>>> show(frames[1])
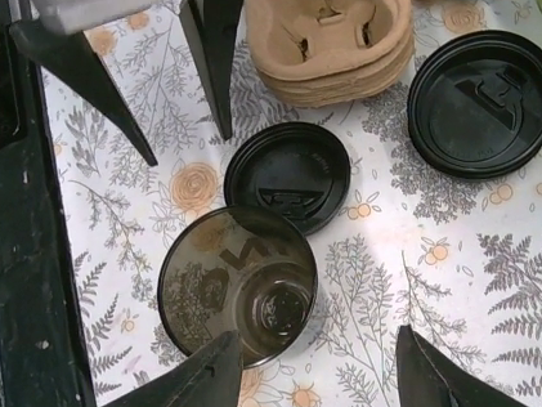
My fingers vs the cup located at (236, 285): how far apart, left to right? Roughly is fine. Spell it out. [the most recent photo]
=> Left: six centimetres.
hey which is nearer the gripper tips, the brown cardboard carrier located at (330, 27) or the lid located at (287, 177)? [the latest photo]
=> The lid.
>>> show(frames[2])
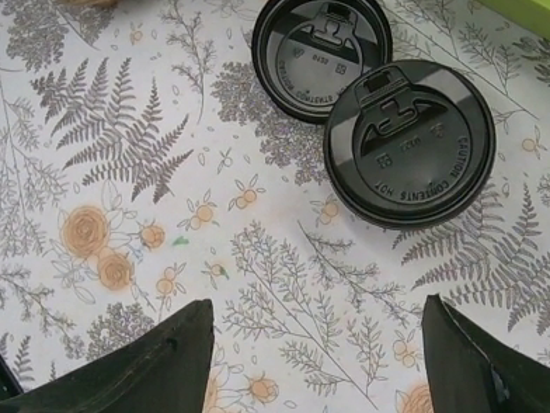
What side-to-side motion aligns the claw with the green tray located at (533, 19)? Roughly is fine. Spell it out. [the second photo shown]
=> Right: thirteen centimetres.
